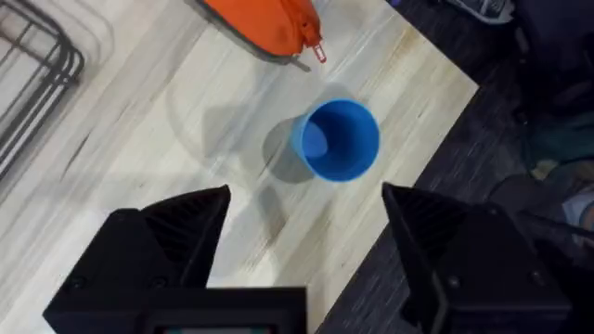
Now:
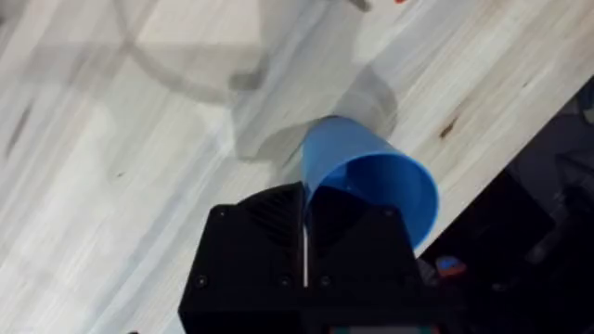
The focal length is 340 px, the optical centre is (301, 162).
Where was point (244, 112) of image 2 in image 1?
[229, 138]
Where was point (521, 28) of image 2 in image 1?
[407, 79]
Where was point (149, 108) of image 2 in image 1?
[166, 136]
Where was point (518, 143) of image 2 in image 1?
[426, 156]
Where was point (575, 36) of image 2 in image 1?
[445, 83]
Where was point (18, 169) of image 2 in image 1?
[70, 182]
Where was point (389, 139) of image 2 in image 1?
hidden
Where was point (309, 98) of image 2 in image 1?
[273, 128]
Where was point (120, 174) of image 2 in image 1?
[141, 185]
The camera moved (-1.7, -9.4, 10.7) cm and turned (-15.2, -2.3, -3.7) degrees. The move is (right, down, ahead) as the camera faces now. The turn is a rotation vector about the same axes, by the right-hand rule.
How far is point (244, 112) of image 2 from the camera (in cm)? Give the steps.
Same point in image 1: (229, 138)
Lens distortion: small
Corrected for the turn = (229, 138) rotated by (15.2, 2.3, 3.7) degrees = (244, 39)
Parallax in y = 39 − 112 = -73 px
Pixels from centre = 39 − 162 = -123 px
Depth = (focal length × move down − pixels from centre × move ahead) ÷ parallax = (340 × (-9.4) − (-123) × 10.7) ÷ (-73) = (-3196 − (-1316.1)) ÷ (-73) = -1879.9 ÷ (-73) = 25.8 cm
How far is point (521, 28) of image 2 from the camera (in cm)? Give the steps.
Same point in image 1: (407, 79)
Lens distortion: small
Corrected for the turn = (407, 79) rotated by (15.2, 2.3, 3.7) degrees = (444, -19)
Parallax in x = 444 − 521 = -77 px
Pixels from centre = 444 − 301 = 143 px
Depth = (focal length × move right − pixels from centre × move ahead) ÷ parallax = (340 × (-1.7) − 143 × 10.7) ÷ (-77) = (-578 − 1530.1) ÷ (-77) = -2108.1 ÷ (-77) = 27.4 cm
